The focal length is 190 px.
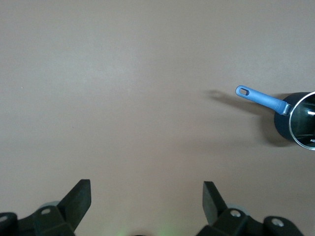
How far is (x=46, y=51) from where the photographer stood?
600 mm

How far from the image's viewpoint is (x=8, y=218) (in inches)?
3.81

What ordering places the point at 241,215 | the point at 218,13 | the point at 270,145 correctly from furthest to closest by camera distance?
1. the point at 270,145
2. the point at 218,13
3. the point at 241,215

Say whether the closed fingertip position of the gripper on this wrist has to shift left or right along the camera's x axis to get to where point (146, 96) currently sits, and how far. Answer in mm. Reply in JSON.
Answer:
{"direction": "left", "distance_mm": 29}

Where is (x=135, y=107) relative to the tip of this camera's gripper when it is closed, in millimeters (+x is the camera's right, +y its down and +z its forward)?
(-66, -104, 457)

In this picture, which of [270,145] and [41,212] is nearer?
[41,212]

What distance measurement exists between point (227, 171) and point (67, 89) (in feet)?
1.957

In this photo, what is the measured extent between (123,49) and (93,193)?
503 millimetres

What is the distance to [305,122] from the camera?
0.604 meters

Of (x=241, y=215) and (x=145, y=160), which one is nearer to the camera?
(x=241, y=215)

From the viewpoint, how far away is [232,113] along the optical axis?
0.619 metres

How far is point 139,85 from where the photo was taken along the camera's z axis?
2.001 ft

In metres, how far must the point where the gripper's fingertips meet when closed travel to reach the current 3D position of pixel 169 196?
0.543

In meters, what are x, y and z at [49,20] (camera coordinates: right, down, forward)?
(-0.341, -0.311, 0.586)

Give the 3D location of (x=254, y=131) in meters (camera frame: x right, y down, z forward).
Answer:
(0.314, 0.036, 0.626)

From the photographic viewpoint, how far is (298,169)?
2.110 ft

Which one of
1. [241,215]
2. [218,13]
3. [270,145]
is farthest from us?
[270,145]

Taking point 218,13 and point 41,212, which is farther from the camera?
point 218,13

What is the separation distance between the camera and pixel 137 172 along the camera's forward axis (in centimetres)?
65.5

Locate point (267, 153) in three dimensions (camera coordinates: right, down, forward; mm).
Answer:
(365, 113, 637)

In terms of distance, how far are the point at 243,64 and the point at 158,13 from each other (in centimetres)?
30.8

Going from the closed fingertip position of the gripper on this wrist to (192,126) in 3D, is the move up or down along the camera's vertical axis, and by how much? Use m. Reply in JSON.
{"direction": "up", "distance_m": 0.039}

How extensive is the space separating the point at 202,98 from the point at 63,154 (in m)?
0.503

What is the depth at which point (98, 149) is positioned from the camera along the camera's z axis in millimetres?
645

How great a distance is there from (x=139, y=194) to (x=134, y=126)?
244mm

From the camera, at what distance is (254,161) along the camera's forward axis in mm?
641

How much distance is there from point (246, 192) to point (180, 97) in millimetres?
403
